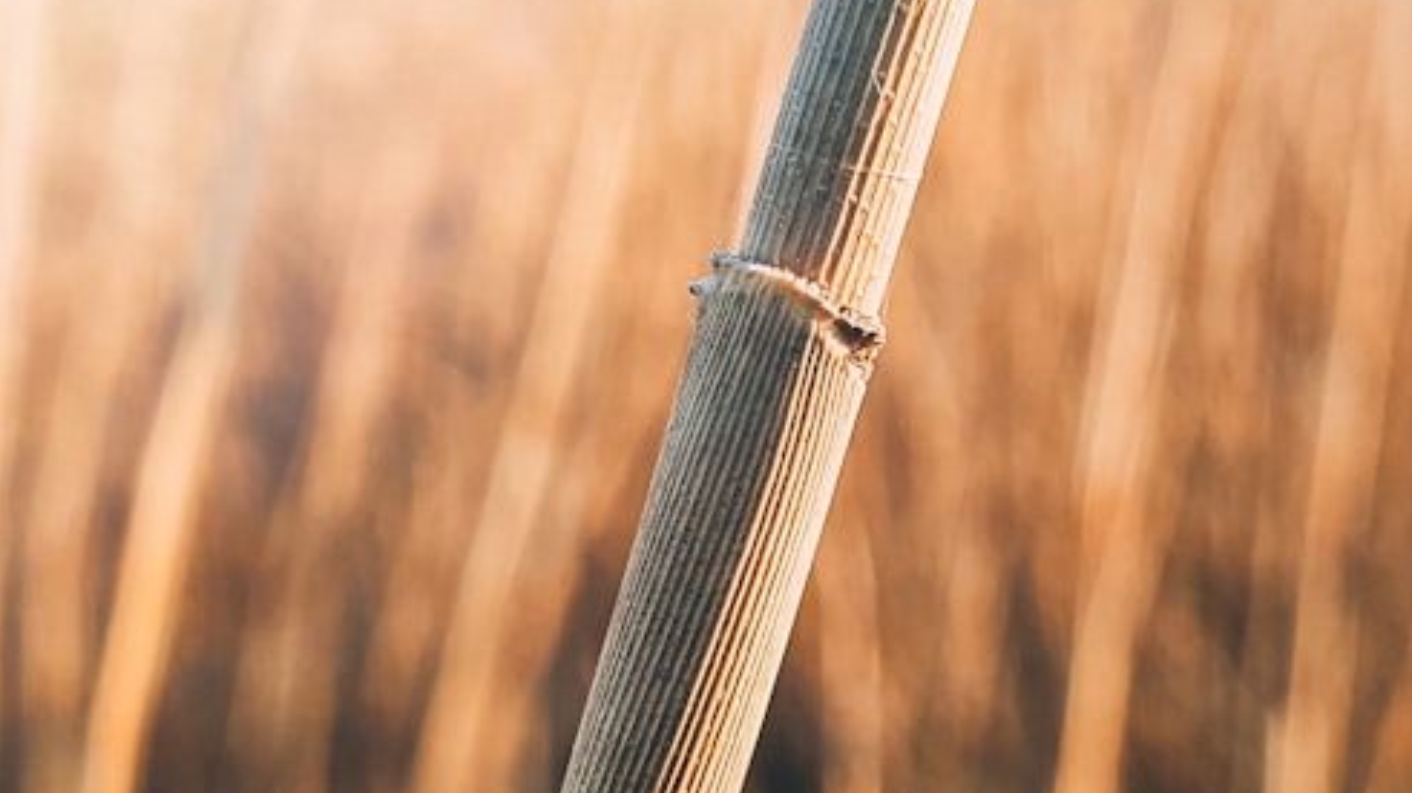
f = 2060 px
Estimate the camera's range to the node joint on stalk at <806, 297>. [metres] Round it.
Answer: 0.13
